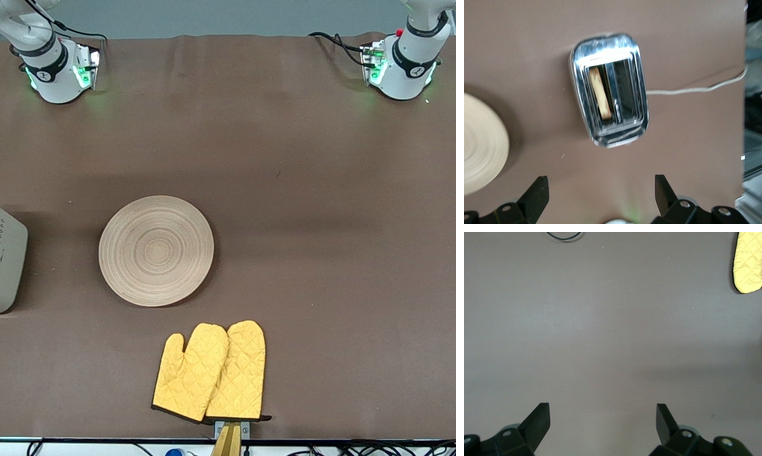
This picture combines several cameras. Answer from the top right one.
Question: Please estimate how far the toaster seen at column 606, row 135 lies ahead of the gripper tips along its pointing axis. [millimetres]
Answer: That'd be 254 mm.

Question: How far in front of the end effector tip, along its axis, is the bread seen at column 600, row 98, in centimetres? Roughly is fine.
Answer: Close to 24 cm.

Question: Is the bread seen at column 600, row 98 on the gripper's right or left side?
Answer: Should be left.

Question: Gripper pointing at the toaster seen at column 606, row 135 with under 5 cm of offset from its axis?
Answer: yes

